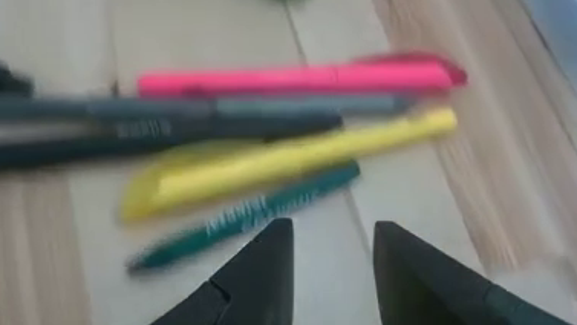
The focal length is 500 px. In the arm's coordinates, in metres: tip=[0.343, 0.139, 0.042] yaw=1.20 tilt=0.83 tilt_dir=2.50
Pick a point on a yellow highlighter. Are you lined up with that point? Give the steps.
Yellow highlighter: at (189, 181)
Where the gripper would land if it went straight down: (268, 287)
Offset right in the picture ≈ -0.029 m
Offset up in the picture ≈ 0.031 m
Picture right, in the arm's axes = (cos(yaw), sin(yaw)) = (cos(1.20), sin(1.20)) = (0.362, 0.932)
Picture up, in the arm's axes = (-sin(yaw), cos(yaw)) = (-0.932, 0.362)
Move = offset right · picture right + offset up · picture up = -0.029 · (0.362, 0.932) + 0.031 · (-0.932, 0.362) = (-0.039, -0.016) m
Goal = tip + move = (0.343, 0.139) + (-0.039, -0.016) = (0.304, 0.123) m
Distance to move = √((-0.039)² + (-0.016)²) = 0.042 m
Lined up (within 0.02 m)? 0.042 ≥ 0.02, so no
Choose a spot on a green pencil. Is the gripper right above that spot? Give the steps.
Green pencil: at (244, 219)
Where the gripper would land if it went straight down: (268, 287)
Offset right in the picture ≈ -0.009 m
Offset up in the picture ≈ 0.021 m
Picture right, in the arm's axes = (cos(yaw), sin(yaw)) = (cos(1.20), sin(1.20)) = (0.362, 0.932)
Picture up, in the arm's axes = (-sin(yaw), cos(yaw)) = (-0.932, 0.362)
Move = offset right · picture right + offset up · picture up = -0.009 · (0.362, 0.932) + 0.021 · (-0.932, 0.362) = (-0.023, -0.001) m
Goal = tip + move = (0.343, 0.139) + (-0.023, -0.001) = (0.320, 0.138) m
Distance to move = √((-0.023)² + (-0.001)²) = 0.023 m
Lined up (within 0.02 m)? 0.023 ≥ 0.02, so no
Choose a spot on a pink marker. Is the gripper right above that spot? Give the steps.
Pink marker: at (400, 72)
Where the gripper would land if it went straight down: (268, 287)
Offset right in the picture ≈ 0.052 m
Offset up in the picture ≈ 0.088 m
Picture right, in the arm's axes = (cos(yaw), sin(yaw)) = (cos(1.20), sin(1.20)) = (0.362, 0.932)
Picture up, in the arm's axes = (-sin(yaw), cos(yaw)) = (-0.932, 0.362)
Move = offset right · picture right + offset up · picture up = 0.052 · (0.362, 0.932) + 0.088 · (-0.932, 0.362) = (-0.063, 0.080) m
Goal = tip + move = (0.343, 0.139) + (-0.063, 0.080) = (0.280, 0.219) m
Distance to move = √((-0.063)² + 0.080²) = 0.102 m
Lined up (within 0.02 m)? 0.102 ≥ 0.02, so no
